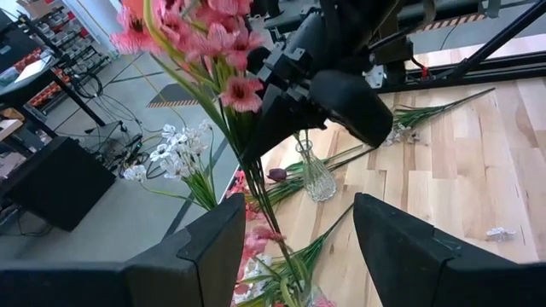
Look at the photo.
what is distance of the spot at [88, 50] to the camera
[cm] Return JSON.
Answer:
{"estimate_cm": 525.7}
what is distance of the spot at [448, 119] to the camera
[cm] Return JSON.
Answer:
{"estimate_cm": 63.0}
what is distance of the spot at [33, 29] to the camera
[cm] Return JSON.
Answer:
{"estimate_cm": 249.2}
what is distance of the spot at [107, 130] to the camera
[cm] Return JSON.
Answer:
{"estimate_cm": 320.3}
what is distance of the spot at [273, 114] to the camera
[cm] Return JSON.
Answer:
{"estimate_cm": 22.7}
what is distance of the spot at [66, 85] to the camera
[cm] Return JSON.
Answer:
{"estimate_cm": 288.4}
